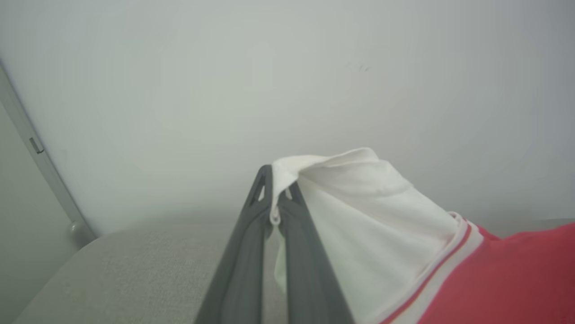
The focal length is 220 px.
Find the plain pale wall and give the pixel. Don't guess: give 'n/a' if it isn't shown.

(287, 67)

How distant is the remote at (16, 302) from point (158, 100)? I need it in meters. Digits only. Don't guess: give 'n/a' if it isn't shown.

n/a

